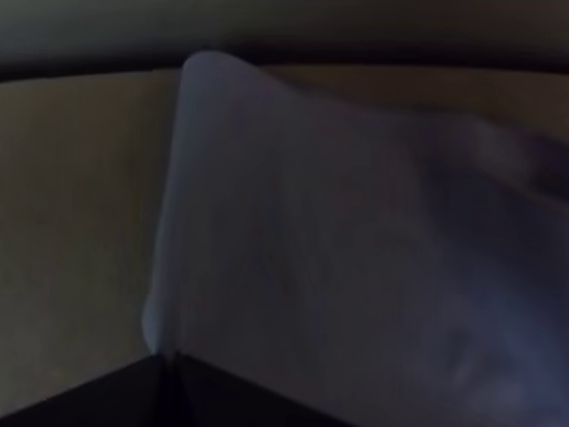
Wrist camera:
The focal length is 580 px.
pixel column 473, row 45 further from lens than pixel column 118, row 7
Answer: Yes.
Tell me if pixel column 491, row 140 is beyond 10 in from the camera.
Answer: No.
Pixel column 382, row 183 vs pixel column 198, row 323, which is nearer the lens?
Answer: Pixel column 198, row 323.
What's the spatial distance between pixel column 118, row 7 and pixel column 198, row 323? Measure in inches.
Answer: 3.7 in.
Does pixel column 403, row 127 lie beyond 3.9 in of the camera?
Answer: Yes.
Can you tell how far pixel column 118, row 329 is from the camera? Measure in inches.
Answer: 4.9 in.
